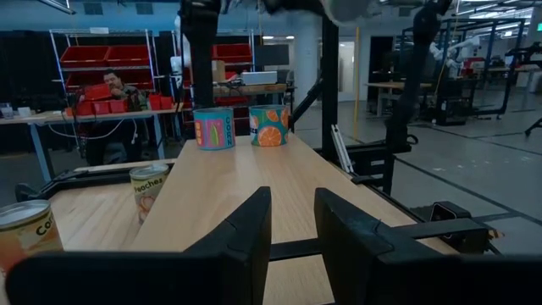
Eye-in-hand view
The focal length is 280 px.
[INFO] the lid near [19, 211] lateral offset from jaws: left 14 inches
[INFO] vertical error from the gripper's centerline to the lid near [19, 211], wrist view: down 5 inches
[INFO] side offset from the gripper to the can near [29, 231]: left 13 inches
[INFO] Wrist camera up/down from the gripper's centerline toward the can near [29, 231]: down
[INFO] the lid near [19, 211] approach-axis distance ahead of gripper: 9 inches
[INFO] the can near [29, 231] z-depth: 14 inches
